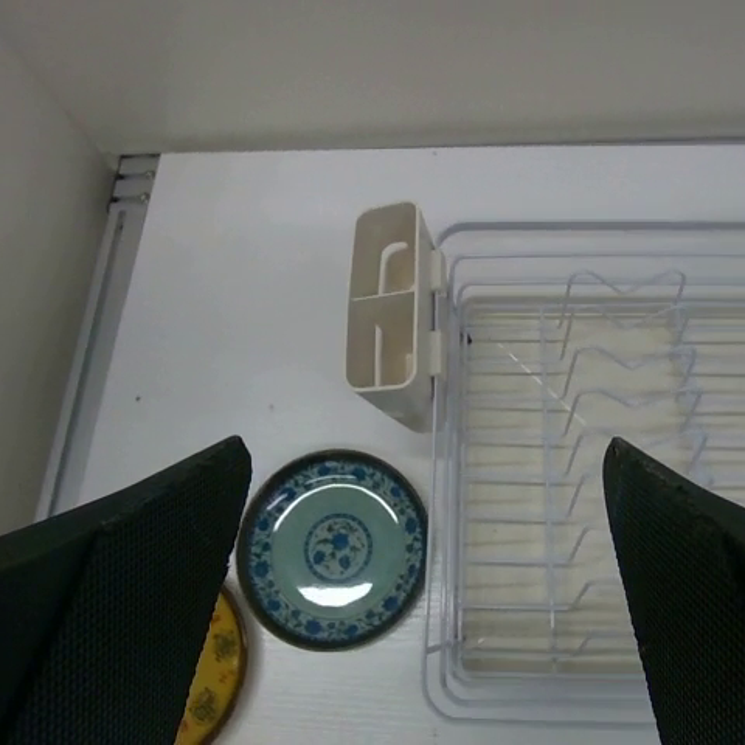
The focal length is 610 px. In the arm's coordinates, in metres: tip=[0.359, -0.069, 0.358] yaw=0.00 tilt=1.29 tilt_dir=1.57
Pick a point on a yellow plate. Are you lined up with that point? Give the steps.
Yellow plate: at (221, 668)
Going straight down, the gripper lands at: (445, 576)
Offset right in the image ≈ -0.164 m
Offset up in the image ≈ -0.065 m
Image right, in the arm's axes = (cos(yaw), sin(yaw)) = (cos(0.00), sin(0.00)) = (1.000, 0.000)
Image up, in the arm's axes = (-sin(yaw), cos(yaw)) = (0.000, 1.000)
Move = offset right × image right + offset up × image up = -0.164 × (1.000, 0.000) + (-0.065) × (0.000, 1.000) = (-0.164, -0.065) m
Target = tip + move = (0.359, -0.069) + (-0.164, -0.065) = (0.195, -0.134) m
Distance to move = √((-0.164)² + (-0.065)²) = 0.176 m
Lined up (within 0.02 m)? 0.176 ≥ 0.02, so no
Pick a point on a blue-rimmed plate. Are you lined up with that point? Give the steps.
Blue-rimmed plate: at (331, 544)
Going straight down, the gripper lands at: (445, 576)
Offset right in the image ≈ -0.089 m
Offset up in the image ≈ 0.025 m
Image right, in the arm's axes = (cos(yaw), sin(yaw)) = (cos(0.00), sin(0.00)) = (1.000, 0.000)
Image up, in the arm's axes = (-sin(yaw), cos(yaw)) = (0.000, 1.000)
Move = offset right × image right + offset up × image up = -0.089 × (1.000, 0.000) + 0.025 × (0.000, 1.000) = (-0.089, 0.025) m
Target = tip + move = (0.359, -0.069) + (-0.089, 0.025) = (0.270, -0.044) m
Distance to move = √((-0.089)² + 0.025²) = 0.092 m
Lined up (within 0.02 m)? 0.092 ≥ 0.02, so no
